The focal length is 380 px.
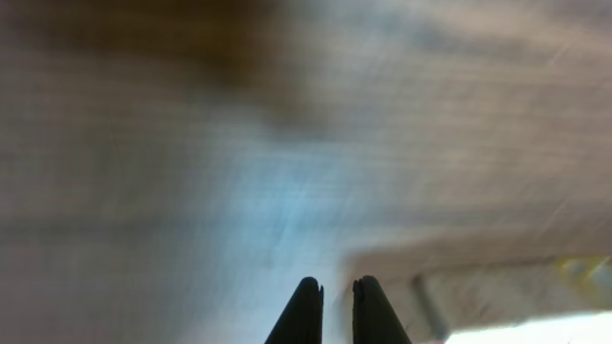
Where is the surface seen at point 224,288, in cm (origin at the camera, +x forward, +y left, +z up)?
(14.7, 3.1, -4.5)

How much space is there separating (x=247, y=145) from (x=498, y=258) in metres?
0.116

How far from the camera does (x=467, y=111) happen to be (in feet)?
0.386

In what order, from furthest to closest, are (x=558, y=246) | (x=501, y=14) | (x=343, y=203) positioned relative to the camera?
1. (x=558, y=246)
2. (x=343, y=203)
3. (x=501, y=14)

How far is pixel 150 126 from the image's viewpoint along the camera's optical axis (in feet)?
0.364

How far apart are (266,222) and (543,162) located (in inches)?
4.03

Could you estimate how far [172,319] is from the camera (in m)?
0.152

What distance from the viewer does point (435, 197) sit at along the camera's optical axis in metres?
0.134

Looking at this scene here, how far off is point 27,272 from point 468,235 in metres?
0.159

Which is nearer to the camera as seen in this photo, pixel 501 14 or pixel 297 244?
pixel 501 14

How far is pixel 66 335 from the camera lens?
15.1 cm

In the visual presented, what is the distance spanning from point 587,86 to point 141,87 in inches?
5.44

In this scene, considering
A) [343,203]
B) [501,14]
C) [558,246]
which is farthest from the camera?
[558,246]

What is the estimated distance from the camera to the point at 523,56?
0.360 feet

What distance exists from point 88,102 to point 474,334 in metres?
0.144

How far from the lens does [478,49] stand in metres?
0.108

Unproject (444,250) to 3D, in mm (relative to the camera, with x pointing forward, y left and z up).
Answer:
(149, -56, -32)

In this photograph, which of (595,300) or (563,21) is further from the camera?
(595,300)

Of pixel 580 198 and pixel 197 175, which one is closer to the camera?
pixel 197 175

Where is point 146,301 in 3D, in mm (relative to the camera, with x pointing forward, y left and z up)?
(146, 59, -49)

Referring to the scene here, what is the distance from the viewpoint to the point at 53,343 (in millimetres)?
152

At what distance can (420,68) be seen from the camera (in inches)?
4.28
